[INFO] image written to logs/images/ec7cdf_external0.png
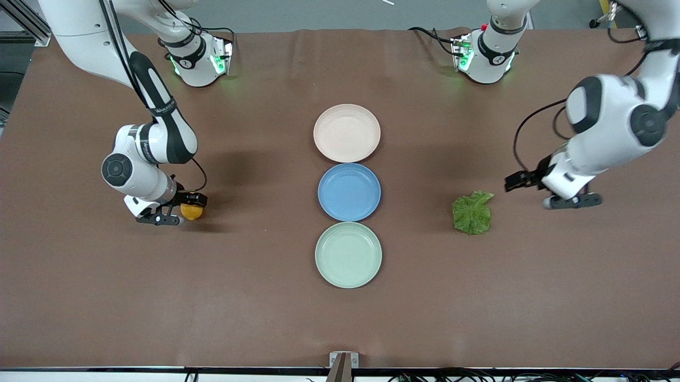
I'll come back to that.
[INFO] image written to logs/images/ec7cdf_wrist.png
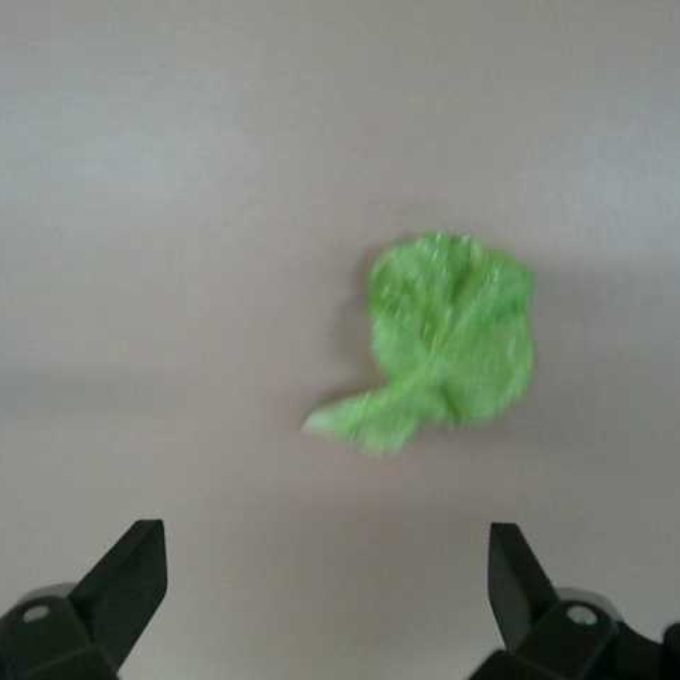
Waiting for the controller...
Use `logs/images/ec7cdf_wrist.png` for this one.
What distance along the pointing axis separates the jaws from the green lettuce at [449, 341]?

8 inches

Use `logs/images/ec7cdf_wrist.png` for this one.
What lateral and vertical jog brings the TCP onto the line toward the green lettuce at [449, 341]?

3 inches to the right and 2 inches up

